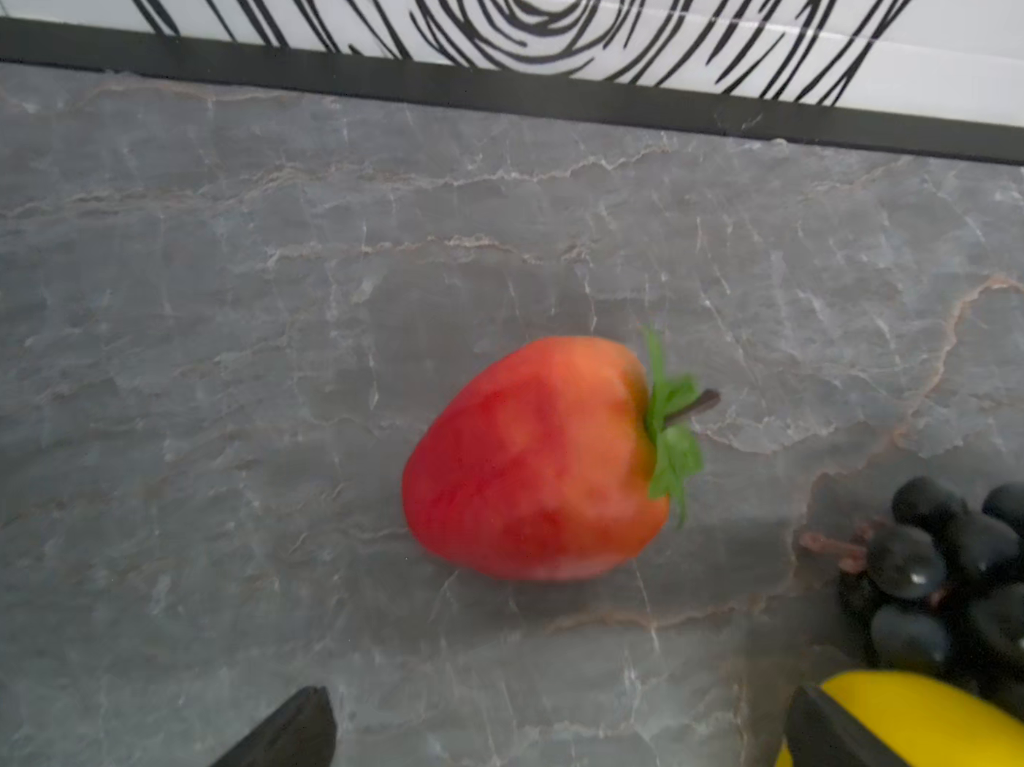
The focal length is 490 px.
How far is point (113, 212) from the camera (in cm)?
16.5
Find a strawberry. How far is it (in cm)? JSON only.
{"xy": [549, 466], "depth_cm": 11.1}
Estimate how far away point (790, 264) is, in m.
0.189
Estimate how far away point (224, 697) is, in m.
0.134
